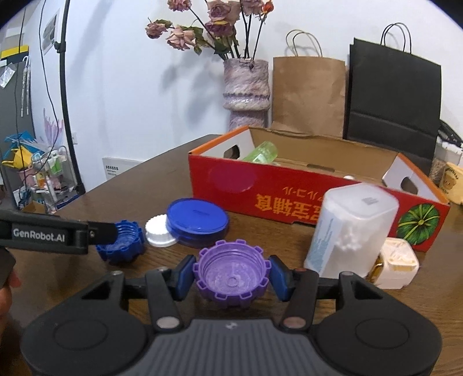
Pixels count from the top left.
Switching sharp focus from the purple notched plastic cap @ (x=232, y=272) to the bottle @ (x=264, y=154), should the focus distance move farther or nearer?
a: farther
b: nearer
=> a
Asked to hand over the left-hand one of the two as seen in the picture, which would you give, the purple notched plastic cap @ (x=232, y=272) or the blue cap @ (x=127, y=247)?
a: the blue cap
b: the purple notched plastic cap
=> a
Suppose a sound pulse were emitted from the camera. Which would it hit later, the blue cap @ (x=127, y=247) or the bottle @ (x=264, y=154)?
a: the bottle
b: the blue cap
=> a
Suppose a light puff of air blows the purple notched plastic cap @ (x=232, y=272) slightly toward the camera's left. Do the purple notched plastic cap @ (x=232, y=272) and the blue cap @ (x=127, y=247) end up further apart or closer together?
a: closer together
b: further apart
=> a
